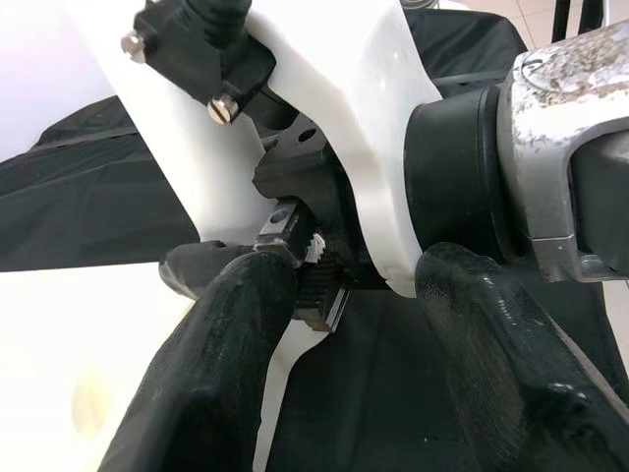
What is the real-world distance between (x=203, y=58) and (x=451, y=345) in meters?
0.073

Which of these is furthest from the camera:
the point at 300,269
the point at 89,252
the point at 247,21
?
the point at 89,252

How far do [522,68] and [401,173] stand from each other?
3.3 cm

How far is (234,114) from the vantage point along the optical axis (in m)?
0.083

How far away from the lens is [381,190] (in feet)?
0.307

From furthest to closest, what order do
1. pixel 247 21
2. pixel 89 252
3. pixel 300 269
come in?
pixel 89 252, pixel 300 269, pixel 247 21

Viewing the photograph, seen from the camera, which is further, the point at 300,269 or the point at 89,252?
the point at 89,252

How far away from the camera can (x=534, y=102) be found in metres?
0.078

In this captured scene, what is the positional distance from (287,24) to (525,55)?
0.050 m

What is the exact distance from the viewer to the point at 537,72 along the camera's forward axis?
7.9cm

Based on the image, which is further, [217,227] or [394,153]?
[217,227]

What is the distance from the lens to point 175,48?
0.258ft

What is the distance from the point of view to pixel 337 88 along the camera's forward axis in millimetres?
82

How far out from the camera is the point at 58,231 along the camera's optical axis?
0.293 m

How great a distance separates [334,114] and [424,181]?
0.088 feet

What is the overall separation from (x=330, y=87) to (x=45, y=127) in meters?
0.590

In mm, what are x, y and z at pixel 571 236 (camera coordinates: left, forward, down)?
(-53, 83, 0)

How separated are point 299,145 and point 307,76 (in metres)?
0.028

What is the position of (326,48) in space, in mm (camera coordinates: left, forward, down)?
(-2, 83, -39)

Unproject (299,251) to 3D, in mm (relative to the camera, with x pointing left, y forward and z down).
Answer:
(5, 105, 4)

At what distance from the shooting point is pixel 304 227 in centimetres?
11.0

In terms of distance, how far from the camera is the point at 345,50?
0.084 metres

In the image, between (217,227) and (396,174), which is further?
(217,227)
